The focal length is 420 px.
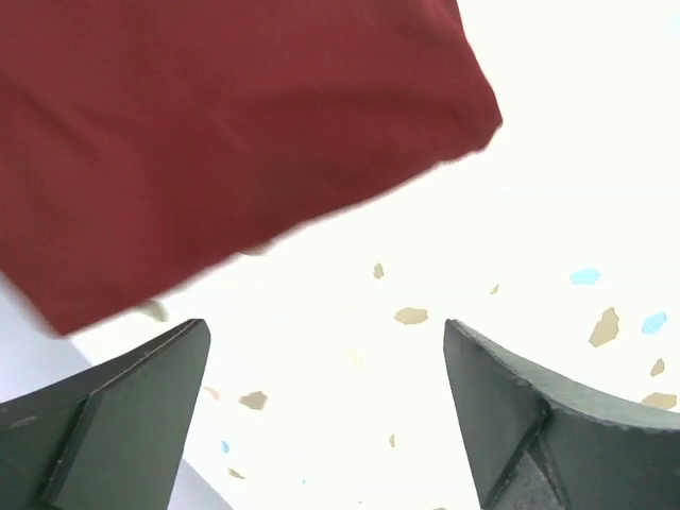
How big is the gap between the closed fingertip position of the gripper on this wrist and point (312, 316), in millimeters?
87

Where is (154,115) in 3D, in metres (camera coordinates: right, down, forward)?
(-0.090, -0.067, 0.192)

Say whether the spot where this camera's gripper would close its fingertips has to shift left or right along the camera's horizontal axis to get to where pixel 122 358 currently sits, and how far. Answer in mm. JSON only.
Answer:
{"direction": "left", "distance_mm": 48}

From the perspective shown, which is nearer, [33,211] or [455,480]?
[33,211]

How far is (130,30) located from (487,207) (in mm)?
181

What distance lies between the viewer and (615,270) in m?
0.213

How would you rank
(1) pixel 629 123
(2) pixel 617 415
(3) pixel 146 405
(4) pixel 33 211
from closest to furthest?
(2) pixel 617 415
(3) pixel 146 405
(1) pixel 629 123
(4) pixel 33 211

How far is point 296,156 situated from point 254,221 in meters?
0.041

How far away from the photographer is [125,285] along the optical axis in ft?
0.752

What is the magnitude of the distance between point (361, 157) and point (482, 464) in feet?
0.450

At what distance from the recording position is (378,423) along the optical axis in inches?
10.40

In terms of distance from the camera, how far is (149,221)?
215 millimetres

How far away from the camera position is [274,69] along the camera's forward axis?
17.9 cm

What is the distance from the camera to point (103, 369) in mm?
96

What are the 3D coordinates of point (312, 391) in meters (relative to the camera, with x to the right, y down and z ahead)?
(-0.021, 0.082, 0.256)

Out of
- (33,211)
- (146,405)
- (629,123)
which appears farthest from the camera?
(33,211)

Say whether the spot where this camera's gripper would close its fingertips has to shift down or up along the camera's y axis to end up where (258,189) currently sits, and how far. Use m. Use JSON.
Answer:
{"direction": "up", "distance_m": 0.058}

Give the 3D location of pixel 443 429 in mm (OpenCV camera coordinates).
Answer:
(62, 110, 264)

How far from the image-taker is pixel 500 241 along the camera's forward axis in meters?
0.210

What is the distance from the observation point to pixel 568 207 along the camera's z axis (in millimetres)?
201

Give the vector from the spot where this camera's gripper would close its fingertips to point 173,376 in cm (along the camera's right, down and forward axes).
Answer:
(-4.1, 0.9, -3.2)

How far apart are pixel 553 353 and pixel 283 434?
175mm

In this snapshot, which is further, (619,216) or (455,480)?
(455,480)

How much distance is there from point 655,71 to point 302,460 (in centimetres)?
29.2

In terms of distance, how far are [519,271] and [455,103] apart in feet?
0.305

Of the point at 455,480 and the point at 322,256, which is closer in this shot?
the point at 322,256

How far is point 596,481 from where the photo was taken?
0.060m
